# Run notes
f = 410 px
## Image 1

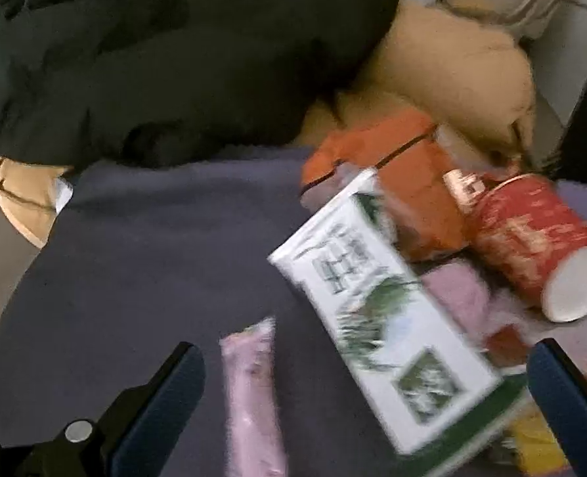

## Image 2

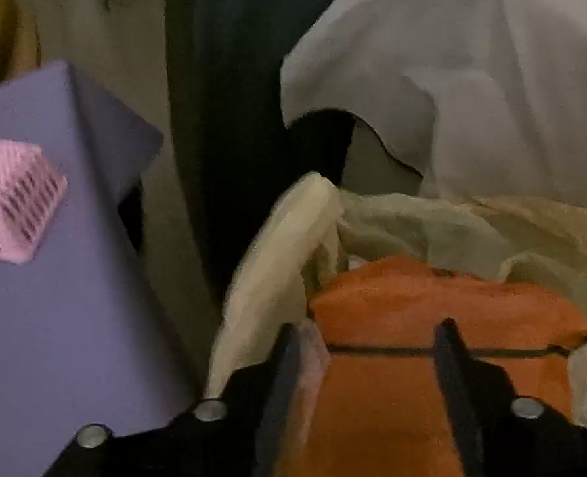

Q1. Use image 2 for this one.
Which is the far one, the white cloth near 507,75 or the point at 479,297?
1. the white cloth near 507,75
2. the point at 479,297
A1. 1

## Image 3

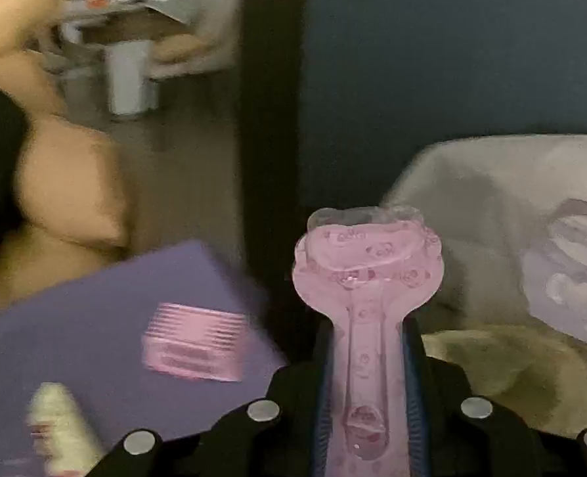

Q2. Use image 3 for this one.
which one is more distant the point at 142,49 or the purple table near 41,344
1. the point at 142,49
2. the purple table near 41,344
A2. 1

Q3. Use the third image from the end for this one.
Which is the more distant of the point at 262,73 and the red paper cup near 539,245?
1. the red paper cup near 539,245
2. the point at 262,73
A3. 2

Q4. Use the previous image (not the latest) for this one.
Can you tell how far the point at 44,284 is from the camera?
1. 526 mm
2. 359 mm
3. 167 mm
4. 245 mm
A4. 3

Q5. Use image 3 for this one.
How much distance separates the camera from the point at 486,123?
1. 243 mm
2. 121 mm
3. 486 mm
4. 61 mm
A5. 3

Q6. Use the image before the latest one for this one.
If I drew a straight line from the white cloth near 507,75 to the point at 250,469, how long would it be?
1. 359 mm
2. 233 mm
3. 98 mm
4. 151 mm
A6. 2

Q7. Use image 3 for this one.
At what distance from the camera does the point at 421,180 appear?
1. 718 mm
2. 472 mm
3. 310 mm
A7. 2

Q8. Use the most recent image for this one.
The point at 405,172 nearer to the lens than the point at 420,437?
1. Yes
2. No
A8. 2

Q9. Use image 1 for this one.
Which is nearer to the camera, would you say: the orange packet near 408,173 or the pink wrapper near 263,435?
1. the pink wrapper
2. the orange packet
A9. 1

